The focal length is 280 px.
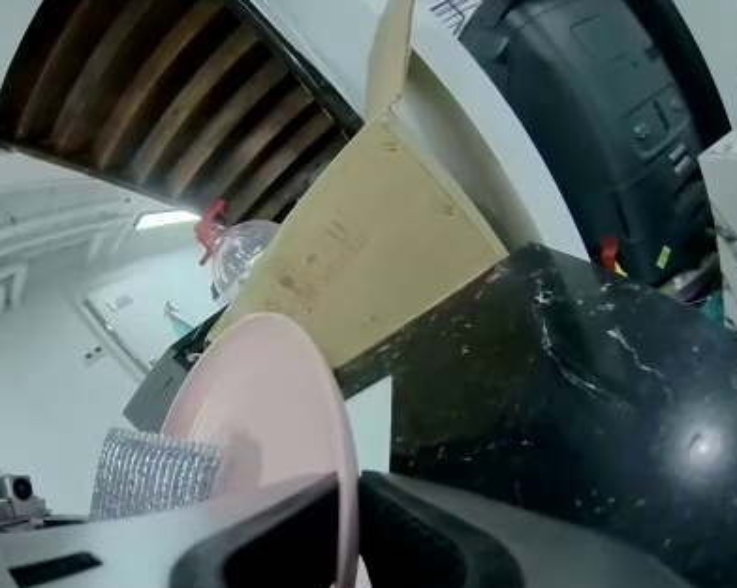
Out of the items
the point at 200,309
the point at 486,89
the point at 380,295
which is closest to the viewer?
the point at 380,295

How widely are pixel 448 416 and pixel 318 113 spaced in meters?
2.35

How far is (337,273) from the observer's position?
1.522 ft

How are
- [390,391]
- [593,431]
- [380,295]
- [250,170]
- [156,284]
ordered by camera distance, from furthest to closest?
[156,284] → [250,170] → [380,295] → [390,391] → [593,431]

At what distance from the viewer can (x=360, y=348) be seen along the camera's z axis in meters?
0.53

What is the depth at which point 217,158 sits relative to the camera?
1845 millimetres

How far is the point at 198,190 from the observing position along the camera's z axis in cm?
199.3

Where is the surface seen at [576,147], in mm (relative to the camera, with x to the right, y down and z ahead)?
(524, -389, 608)

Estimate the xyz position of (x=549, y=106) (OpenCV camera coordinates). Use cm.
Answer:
(44.6, -48.1, 58.9)

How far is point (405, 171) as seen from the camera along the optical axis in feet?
1.30

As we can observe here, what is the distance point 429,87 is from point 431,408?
2.331ft

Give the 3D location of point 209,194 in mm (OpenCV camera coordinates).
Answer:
(-1224, -807, 2023)

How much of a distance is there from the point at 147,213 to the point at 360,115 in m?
2.27

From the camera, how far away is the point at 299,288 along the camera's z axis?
0.48m

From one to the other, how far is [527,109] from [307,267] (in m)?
0.66

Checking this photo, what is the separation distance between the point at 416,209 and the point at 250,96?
1.83 m

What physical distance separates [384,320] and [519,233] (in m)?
0.50

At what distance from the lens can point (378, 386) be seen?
39.5cm

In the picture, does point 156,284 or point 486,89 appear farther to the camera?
point 156,284

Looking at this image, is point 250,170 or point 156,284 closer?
point 250,170

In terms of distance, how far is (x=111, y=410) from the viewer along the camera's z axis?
1663mm

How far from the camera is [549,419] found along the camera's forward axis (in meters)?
0.17

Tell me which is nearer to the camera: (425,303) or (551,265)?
(551,265)
